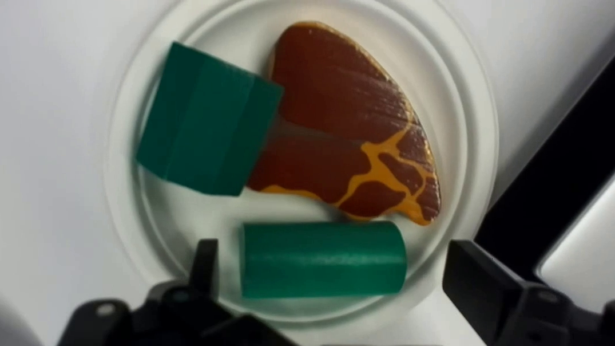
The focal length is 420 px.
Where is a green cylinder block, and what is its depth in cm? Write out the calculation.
Location: (323, 259)
Edges: (240, 261), (407, 258)
Size in pixels = √((407 − 240)² + (261 − 258)²) = 167 px
Physical size ≈ 6.6 cm
Depth = focal length × physical size / size in pixels = 420 × 6.6 / 167 = 16.6 cm
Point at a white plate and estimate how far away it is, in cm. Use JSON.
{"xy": [481, 109], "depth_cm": 17.1}
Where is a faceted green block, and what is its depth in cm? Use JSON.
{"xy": [210, 120], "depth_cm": 13.7}
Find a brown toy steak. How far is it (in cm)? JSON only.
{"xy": [341, 126], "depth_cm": 16.3}
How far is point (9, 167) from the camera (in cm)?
16.0
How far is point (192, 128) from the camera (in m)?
0.137
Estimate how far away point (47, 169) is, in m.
0.161
